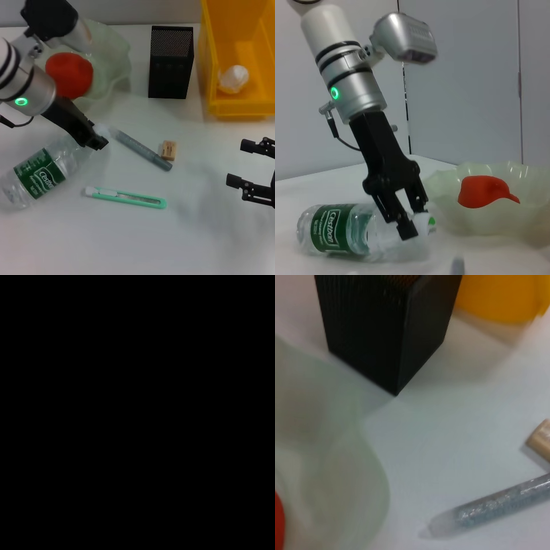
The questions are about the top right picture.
Ranking the surface at (x=483, y=189) and the bottle at (x=343, y=232) by depth, the farther comes out as the surface at (x=483, y=189).
The straight-line distance between the bottle at (x=343, y=232) and the surface at (x=509, y=64) is 45.7cm.
The nearer to the camera, of the surface at (x=532, y=15) and the surface at (x=325, y=147), is the surface at (x=532, y=15).
